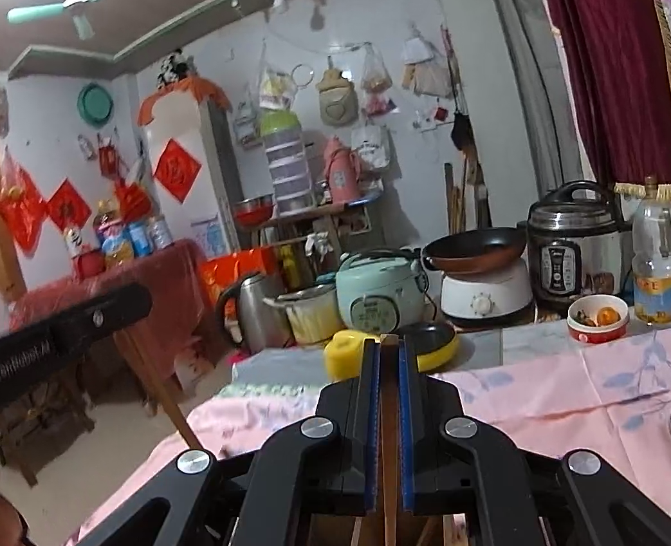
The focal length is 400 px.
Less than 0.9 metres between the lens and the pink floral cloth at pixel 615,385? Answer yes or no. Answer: yes
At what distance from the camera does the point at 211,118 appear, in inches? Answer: 96.1 inches
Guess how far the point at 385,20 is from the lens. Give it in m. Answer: 2.135 metres
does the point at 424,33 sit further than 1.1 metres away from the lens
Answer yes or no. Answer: yes
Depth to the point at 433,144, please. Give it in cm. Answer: 230.7 centimetres
